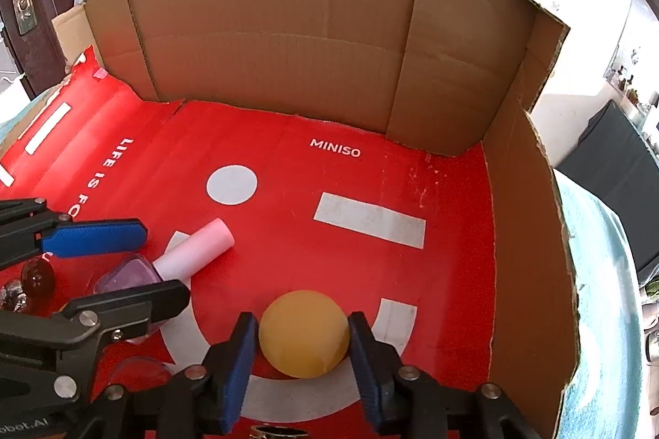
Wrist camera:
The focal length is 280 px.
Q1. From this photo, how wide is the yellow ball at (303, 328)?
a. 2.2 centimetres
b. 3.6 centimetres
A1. b.

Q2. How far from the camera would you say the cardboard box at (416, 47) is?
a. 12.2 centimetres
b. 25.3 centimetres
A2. a.

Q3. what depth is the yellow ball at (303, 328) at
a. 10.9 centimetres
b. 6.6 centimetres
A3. a.

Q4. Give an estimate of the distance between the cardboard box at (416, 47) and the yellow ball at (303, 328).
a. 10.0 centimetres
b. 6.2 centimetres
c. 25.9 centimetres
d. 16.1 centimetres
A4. d.

